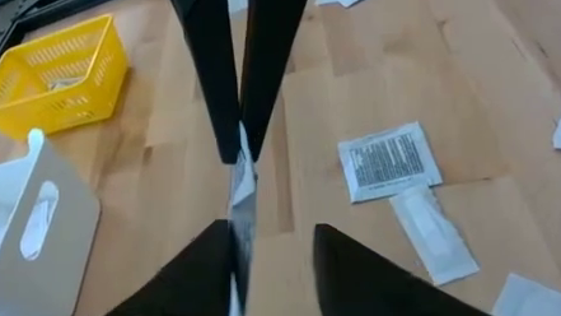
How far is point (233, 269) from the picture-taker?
0.307 feet

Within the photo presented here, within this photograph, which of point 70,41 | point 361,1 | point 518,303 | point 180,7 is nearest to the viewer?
point 180,7

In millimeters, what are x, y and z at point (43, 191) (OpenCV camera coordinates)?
(-168, 24, 275)

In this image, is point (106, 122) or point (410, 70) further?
point (106, 122)

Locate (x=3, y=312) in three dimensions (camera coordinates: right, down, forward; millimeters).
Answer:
(-163, 91, 223)

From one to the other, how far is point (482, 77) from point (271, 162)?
15.9cm

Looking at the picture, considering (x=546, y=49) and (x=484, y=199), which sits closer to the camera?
(x=484, y=199)

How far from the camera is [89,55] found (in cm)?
45.3

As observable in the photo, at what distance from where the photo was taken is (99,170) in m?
0.361

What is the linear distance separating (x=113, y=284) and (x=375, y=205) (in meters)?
0.187

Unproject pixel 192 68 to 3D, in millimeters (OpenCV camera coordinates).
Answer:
(-90, -92, 416)

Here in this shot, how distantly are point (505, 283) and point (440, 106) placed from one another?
0.417ft

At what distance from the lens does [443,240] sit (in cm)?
23.8

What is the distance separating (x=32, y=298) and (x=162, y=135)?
0.172 meters

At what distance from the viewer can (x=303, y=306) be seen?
23.6 centimetres

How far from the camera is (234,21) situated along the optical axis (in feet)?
1.455

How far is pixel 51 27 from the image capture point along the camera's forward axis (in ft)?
1.940

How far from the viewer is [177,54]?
17.33 inches

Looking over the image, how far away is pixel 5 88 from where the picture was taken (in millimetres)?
433

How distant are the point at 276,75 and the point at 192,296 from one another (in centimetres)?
5.6

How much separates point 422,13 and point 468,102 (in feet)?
0.364

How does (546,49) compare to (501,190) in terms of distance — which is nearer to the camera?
(501,190)

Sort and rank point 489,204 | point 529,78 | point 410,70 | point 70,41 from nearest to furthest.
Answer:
point 489,204 < point 529,78 < point 410,70 < point 70,41
